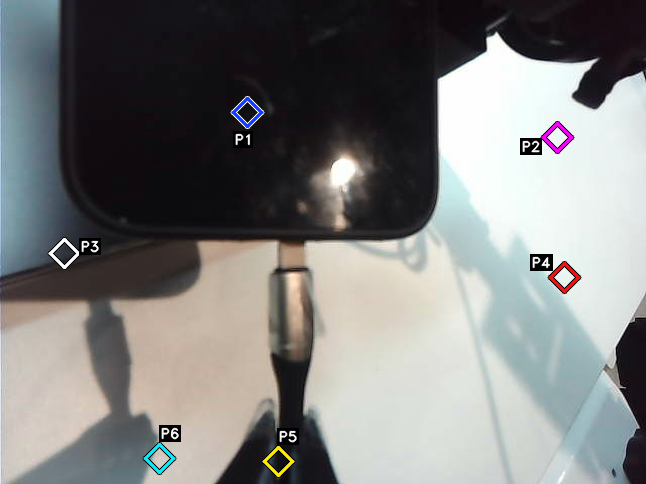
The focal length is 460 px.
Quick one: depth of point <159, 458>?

146 millimeters

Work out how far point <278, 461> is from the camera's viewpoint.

91 millimeters

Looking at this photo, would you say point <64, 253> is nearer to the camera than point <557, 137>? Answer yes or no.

Yes

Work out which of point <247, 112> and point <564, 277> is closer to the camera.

Point <247, 112>

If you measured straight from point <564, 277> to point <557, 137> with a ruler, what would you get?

177 millimeters

